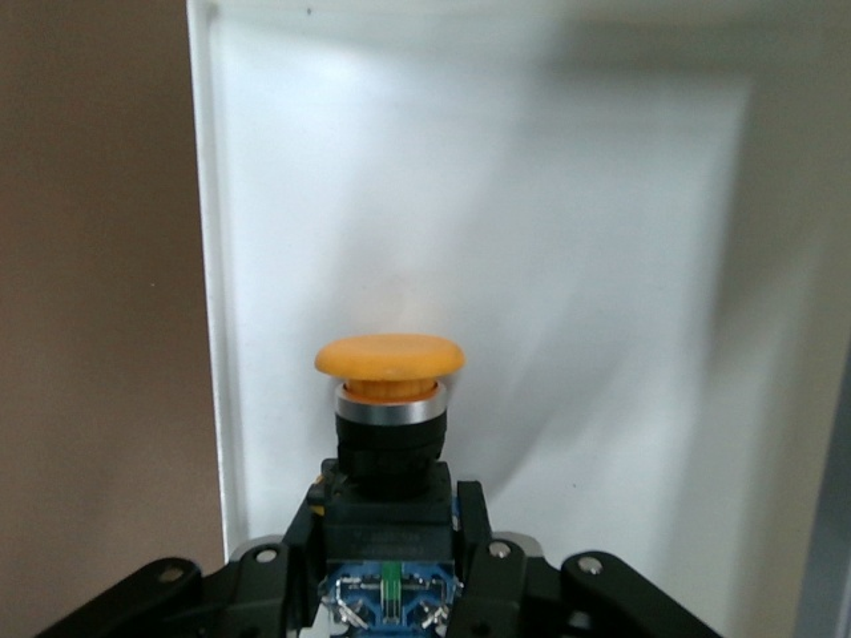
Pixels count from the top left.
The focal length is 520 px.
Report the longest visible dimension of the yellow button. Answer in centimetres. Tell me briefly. A ruler laid along the yellow button would read about 4 centimeters.
